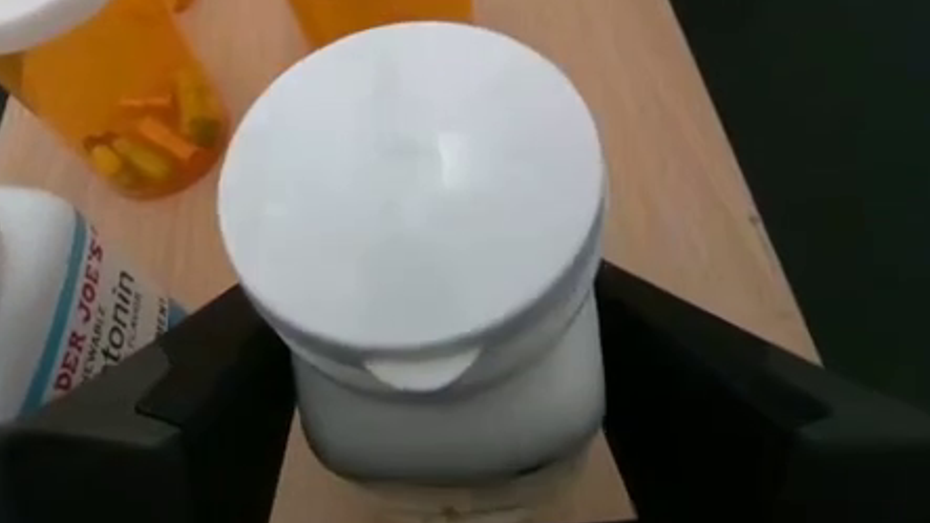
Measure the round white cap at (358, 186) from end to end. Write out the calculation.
Real size ≈ 3.9 cm
Endpoints: (219, 186), (603, 186)
Size in the image = 603 − 219 = 384 px
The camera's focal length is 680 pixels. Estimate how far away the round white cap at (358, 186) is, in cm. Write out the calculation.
Depth = focal length × real size ÷ size in the image = 680 × 3.9 ÷ 384 = 6.9 cm
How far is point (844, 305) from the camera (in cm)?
26.4
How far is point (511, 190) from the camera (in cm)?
6.7
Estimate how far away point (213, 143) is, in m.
0.172
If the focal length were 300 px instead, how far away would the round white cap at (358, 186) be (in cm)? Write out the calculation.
Depth = focal length × real size ÷ size in the image = 300 × 3.9 ÷ 384 = 3.0 cm
